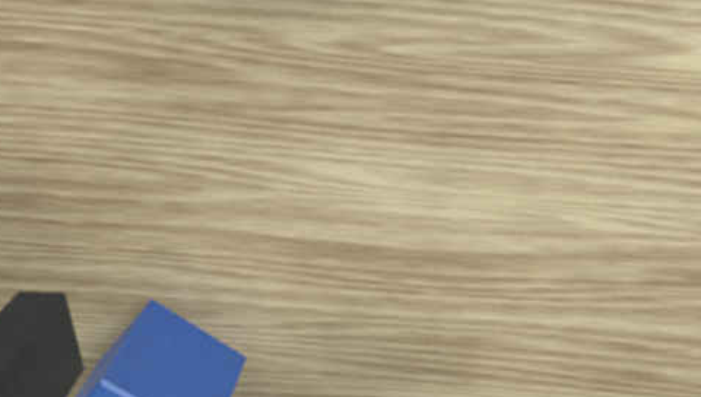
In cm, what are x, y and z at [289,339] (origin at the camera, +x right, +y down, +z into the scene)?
(-1.7, 4.0, 21.3)

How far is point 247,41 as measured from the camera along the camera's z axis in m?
0.168

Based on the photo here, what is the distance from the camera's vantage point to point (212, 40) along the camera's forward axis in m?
0.169

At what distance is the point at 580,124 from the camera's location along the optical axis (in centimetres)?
16.5

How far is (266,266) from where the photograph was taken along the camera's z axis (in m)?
0.201

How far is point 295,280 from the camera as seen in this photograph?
20.2 cm

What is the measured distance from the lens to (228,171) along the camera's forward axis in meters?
0.187

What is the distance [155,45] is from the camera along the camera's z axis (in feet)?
0.564

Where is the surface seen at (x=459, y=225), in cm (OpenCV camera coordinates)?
(2.8, 0.7, 18.5)

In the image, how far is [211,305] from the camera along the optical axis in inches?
8.30

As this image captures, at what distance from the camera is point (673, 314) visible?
0.620ft

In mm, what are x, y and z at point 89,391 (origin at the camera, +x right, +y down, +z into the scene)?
(-63, 47, 190)
